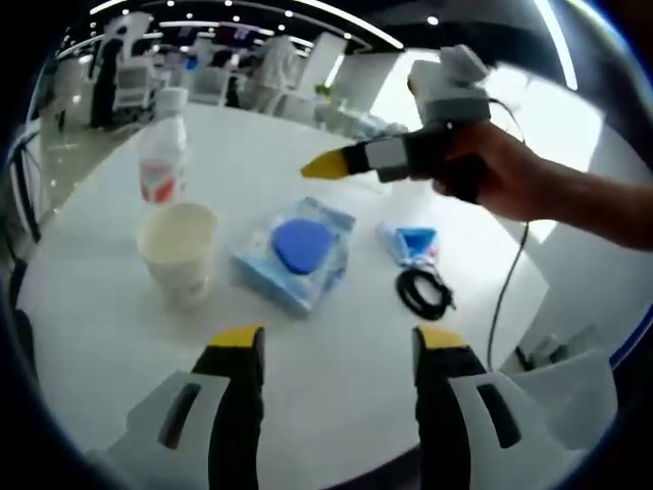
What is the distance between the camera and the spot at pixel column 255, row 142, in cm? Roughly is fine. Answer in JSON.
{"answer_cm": 54}
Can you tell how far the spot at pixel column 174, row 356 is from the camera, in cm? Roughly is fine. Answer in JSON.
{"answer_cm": 13}
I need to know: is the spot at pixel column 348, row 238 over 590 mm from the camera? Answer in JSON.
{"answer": false}
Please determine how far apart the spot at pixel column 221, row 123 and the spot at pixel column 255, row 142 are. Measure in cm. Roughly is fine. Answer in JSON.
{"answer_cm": 20}
